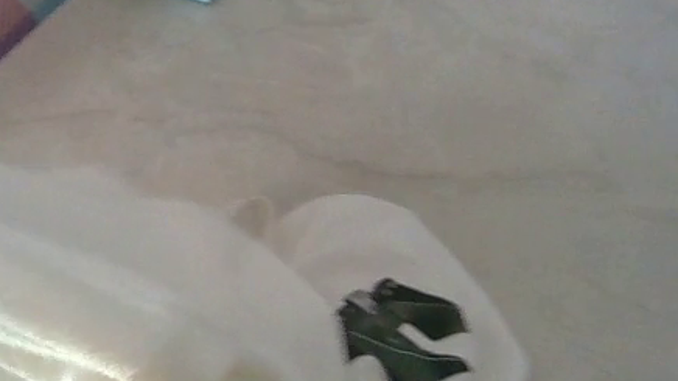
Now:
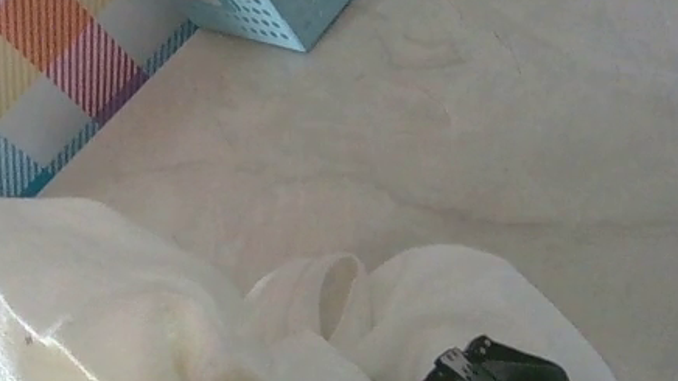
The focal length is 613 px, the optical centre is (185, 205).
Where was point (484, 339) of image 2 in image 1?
[389, 282]
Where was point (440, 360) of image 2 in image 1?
[348, 298]
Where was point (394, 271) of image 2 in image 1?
[300, 219]
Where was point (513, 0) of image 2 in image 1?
out of view
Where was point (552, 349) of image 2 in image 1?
[448, 289]
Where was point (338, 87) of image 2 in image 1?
[242, 40]
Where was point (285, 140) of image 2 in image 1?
[187, 91]
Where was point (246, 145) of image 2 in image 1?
[146, 95]
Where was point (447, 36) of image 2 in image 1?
out of view
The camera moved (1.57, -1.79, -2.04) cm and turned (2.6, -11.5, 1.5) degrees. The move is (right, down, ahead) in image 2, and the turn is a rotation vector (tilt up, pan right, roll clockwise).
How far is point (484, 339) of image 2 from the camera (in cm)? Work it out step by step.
Same point in image 1: (389, 282)
Lens distortion: small
Without the rotation = (389, 282) rotated by (-2.6, 11.5, -1.5) degrees = (542, 312)
Parallax in x = 542 - 484 = 58 px
Pixels from centre = 542 - 185 = 357 px
Depth = (focal length × move right - pixels from centre × move ahead) / parallax = (613 × 1.57 - 357 × (-2.04)) / 58 = (962.41 - (-728.28)) / 58 = 1690.69 / 58 = 29.1 cm
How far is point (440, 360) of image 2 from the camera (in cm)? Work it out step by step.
Same point in image 1: (348, 298)
Lens distortion: small
Without the rotation = (348, 298) rotated by (-2.6, 11.5, -1.5) degrees = (494, 329)
Parallax in x = 494 - 440 = 54 px
Pixels from centre = 494 - 185 = 309 px
Depth = (focal length × move right - pixels from centre × move ahead) / parallax = (613 × 1.57 - 309 × (-2.04)) / 54 = (962.41 - (-630.36)) / 54 = 1592.77 / 54 = 29.5 cm
